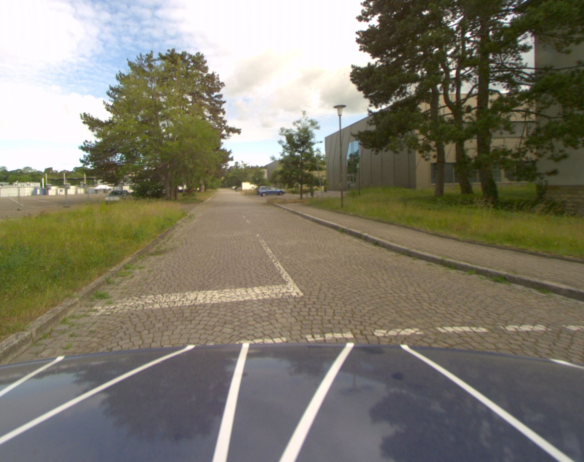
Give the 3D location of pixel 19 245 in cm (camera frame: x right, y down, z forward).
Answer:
(-611, 38, 621)

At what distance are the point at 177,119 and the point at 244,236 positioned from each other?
69.7ft

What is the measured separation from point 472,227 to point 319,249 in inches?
158

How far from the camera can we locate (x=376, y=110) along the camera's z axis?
2094 centimetres

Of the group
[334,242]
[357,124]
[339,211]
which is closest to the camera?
[334,242]

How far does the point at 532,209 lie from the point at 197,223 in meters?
18.9

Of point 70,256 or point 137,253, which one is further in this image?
point 137,253

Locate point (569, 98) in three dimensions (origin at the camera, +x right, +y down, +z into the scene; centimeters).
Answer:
(1085, -533, 1343)

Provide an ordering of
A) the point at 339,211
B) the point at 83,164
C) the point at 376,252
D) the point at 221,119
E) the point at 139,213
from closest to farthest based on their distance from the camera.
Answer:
the point at 376,252, the point at 139,213, the point at 339,211, the point at 83,164, the point at 221,119

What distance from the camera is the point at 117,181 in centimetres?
3319

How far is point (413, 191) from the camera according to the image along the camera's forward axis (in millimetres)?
30299

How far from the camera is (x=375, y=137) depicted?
20.5 metres

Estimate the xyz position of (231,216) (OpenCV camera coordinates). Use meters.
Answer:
(-3.45, -0.81, 16.87)

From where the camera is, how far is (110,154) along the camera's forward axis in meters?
31.1

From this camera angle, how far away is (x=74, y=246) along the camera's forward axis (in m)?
7.02

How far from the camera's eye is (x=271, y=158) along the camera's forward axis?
26.6 m

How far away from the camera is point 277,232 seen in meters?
11.2

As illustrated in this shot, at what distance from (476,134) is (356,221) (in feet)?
22.1

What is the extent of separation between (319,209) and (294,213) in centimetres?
185

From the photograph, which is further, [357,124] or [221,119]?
[357,124]

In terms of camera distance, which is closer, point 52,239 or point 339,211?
point 52,239

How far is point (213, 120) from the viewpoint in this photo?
40.1 m

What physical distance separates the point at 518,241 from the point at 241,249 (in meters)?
6.33
